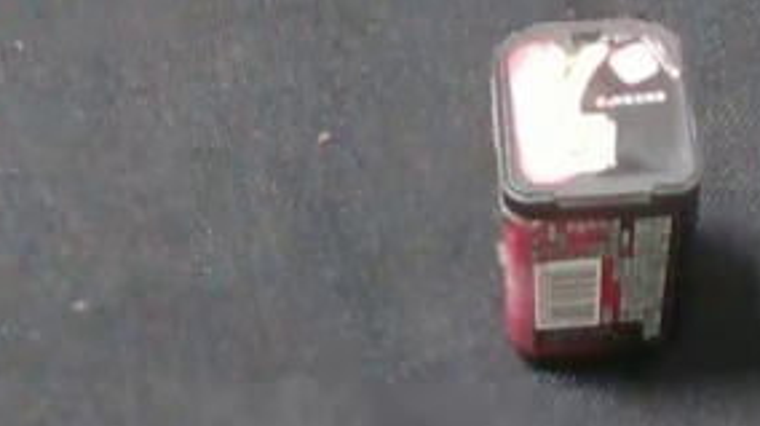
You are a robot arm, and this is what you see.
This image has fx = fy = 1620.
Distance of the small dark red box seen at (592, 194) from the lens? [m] ~0.335 m
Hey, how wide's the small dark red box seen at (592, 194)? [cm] ~4.2 cm
